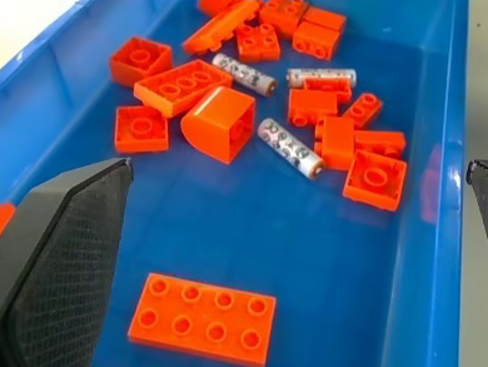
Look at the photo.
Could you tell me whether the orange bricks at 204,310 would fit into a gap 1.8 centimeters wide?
no
